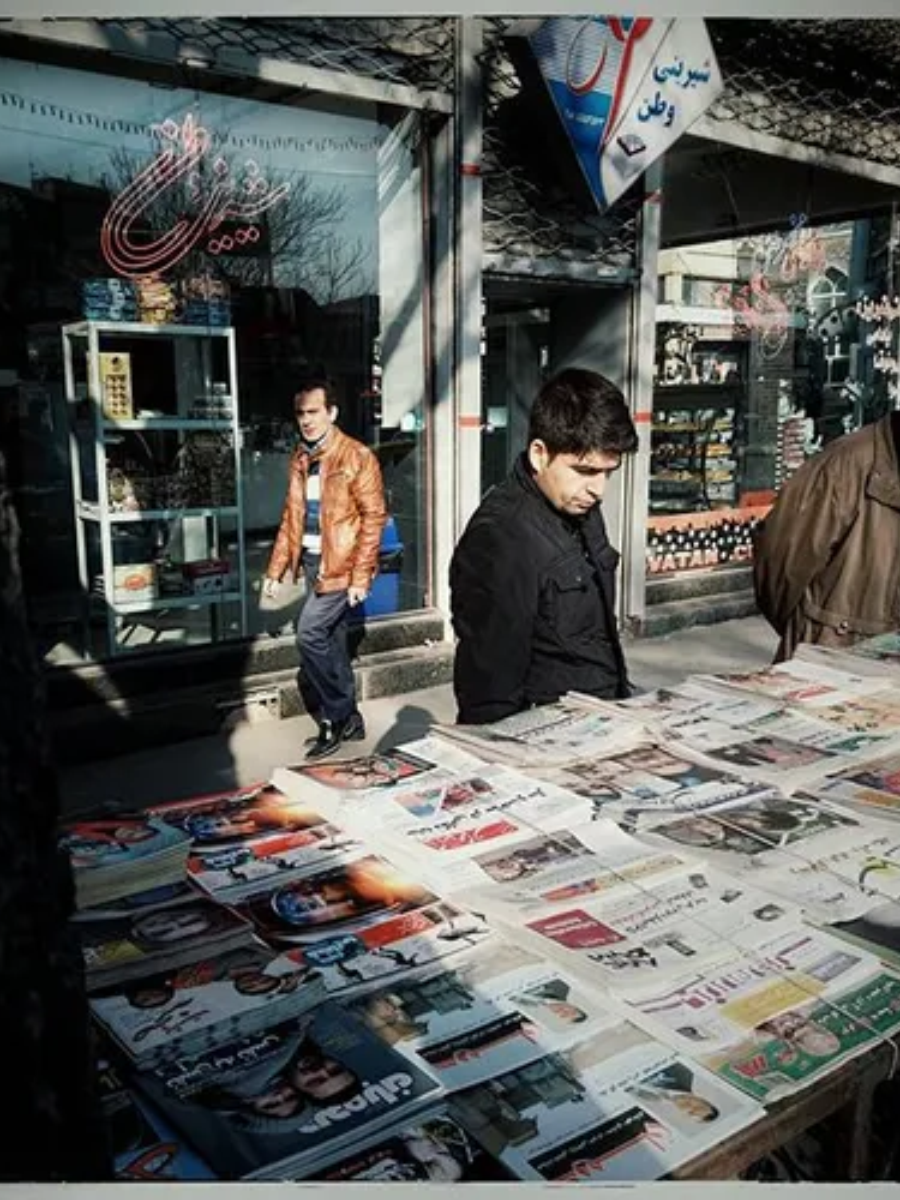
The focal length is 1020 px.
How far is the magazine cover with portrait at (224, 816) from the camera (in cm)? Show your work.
Edges: (147, 811), (324, 822)
Actual size ~ 35.5 cm
Size in the image = sqrt((324 - 147)**2 + (822 - 811)**2) = 177 px
Distance from the camera = focal length * actual size / size in the image = 1020 * 35.5 / 177 = 204.6 cm
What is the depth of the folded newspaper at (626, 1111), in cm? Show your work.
Edges: (449, 1097), (763, 1113)
Actual size ~ 39.2 cm
Size in the image = sqrt((763 - 449)**2 + (1113 - 1097)**2) = 314 px
Distance from the camera = focal length * actual size / size in the image = 1020 * 39.2 / 314 = 127.3 cm
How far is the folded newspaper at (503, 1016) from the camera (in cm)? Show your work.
Edges: (353, 1001), (618, 1019)
Actual size ~ 37.8 cm
Size in the image = sqrt((618 - 353)**2 + (1019 - 1001)**2) = 266 px
Distance from the camera = focal length * actual size / size in the image = 1020 * 37.8 / 266 = 144.9 cm
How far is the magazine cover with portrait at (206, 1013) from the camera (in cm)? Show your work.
Edges: (107, 1037), (312, 969)
Actual size ~ 30.7 cm
Size in the image = sqrt((312 - 107)**2 + (1037 - 969)**2) = 216 px
Distance from the camera = focal length * actual size / size in the image = 1020 * 30.7 / 216 = 145.0 cm
